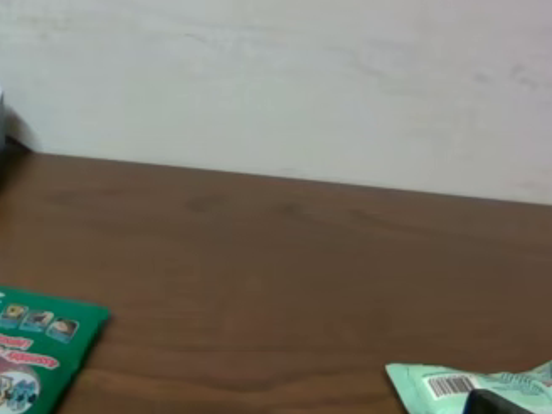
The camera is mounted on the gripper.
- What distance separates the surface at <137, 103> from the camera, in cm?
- 57.8 centimetres.
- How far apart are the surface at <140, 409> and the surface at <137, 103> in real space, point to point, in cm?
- 36.8 centimetres.
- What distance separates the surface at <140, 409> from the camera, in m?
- 0.298 metres.
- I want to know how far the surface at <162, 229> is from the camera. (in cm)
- 48.5 centimetres.
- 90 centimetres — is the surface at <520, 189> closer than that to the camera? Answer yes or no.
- Yes.
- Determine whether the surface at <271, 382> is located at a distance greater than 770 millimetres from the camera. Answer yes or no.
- No.
